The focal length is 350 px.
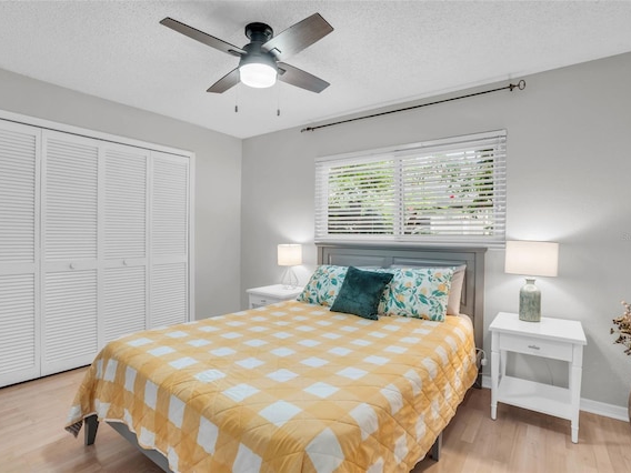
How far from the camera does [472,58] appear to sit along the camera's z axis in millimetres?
2569

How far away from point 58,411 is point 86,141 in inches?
90.9

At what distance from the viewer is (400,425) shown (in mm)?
1538

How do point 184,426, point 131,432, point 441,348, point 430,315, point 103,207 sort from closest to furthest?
point 184,426, point 131,432, point 441,348, point 430,315, point 103,207

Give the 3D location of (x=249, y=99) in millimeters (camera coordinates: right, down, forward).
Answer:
(-634, -1309, 3362)

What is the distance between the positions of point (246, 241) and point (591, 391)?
12.4 feet

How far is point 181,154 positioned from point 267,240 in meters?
1.45

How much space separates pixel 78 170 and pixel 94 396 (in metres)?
2.17

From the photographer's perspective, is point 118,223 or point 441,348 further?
point 118,223

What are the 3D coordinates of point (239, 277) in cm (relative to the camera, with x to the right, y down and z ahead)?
(-104, 56, 481)

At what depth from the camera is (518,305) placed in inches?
113

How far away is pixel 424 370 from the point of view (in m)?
1.84

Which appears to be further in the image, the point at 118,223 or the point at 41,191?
the point at 118,223

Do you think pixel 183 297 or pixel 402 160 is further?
pixel 183 297

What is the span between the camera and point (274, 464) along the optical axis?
1.16 m

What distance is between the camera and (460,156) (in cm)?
317

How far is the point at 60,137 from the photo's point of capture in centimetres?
311

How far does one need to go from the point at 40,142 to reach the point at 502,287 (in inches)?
161

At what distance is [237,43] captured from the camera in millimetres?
2404

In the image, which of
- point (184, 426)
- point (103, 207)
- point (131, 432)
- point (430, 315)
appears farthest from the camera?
point (103, 207)

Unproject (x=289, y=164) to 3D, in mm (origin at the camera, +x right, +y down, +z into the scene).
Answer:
(-324, -877, 4333)

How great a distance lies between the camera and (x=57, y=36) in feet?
7.54

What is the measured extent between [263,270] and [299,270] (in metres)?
0.57
